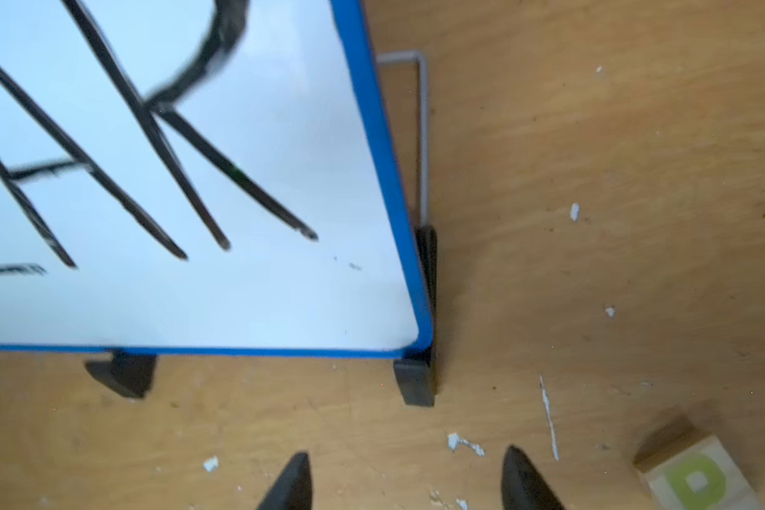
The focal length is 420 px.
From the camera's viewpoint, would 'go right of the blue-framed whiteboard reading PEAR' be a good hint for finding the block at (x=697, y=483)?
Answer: Yes.
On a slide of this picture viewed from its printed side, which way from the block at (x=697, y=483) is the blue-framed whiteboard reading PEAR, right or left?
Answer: Left.
